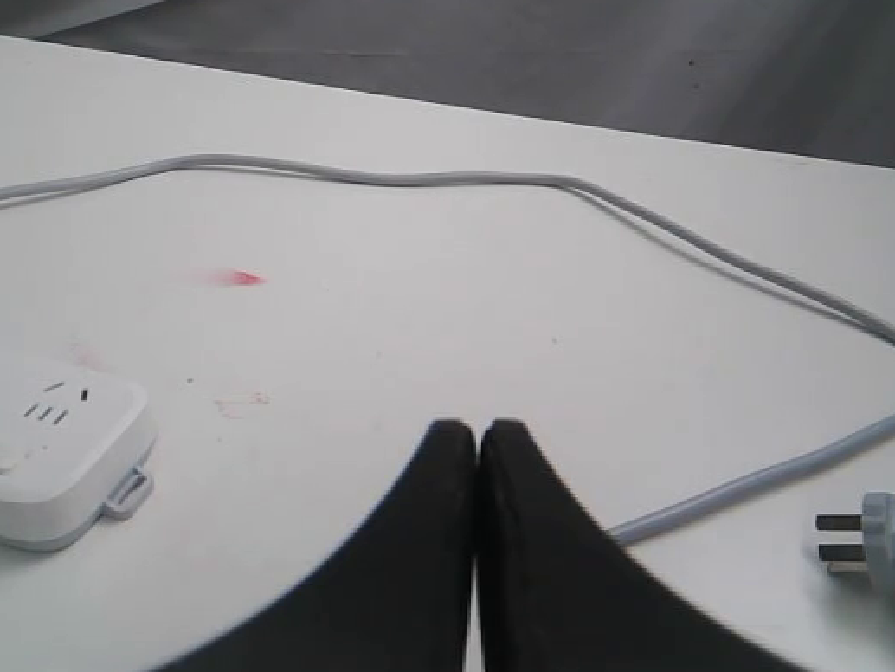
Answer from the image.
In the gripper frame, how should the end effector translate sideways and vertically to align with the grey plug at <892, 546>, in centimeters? Right: 14.9 centimeters, down: 11.4 centimeters
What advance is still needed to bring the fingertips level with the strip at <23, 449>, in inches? 7.0 inches
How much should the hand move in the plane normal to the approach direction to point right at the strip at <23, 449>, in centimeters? Left: 16.2 centimeters, down: 9.2 centimeters
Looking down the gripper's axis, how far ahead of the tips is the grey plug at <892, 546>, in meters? 0.147 meters
